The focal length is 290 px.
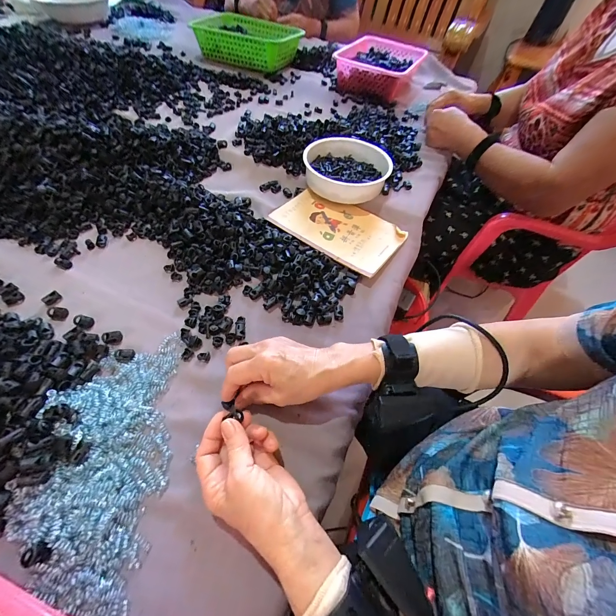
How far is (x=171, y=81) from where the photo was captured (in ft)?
2.40

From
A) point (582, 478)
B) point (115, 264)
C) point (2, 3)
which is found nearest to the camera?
point (582, 478)

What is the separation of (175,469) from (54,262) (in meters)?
0.35

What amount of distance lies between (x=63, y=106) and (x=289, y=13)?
2.904 feet

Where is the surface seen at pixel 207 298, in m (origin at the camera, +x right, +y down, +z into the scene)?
(-0.141, -0.014, 0.413)

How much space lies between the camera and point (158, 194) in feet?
1.58

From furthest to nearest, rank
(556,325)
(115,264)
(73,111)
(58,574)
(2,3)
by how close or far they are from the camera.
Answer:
(2,3) → (73,111) → (115,264) → (556,325) → (58,574)

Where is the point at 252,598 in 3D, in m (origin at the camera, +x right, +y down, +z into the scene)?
(-0.045, 0.237, 0.241)

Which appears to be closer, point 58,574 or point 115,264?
point 58,574

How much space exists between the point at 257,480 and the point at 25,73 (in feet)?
2.78

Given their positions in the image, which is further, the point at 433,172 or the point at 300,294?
the point at 433,172

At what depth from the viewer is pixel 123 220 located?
0.48 m

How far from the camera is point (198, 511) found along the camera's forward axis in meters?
0.27

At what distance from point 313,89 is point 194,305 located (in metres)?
0.81

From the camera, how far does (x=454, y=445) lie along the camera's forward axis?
0.31m

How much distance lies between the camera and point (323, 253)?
0.47 m

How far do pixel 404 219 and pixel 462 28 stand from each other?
210.5cm

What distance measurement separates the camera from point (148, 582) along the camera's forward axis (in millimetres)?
242

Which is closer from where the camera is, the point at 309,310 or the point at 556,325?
the point at 556,325

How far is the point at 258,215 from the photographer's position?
0.53 m

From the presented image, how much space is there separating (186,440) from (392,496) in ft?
0.80

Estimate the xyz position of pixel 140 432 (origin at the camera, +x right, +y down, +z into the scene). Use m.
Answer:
(-0.171, 0.128, 0.302)

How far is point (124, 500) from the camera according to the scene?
267mm
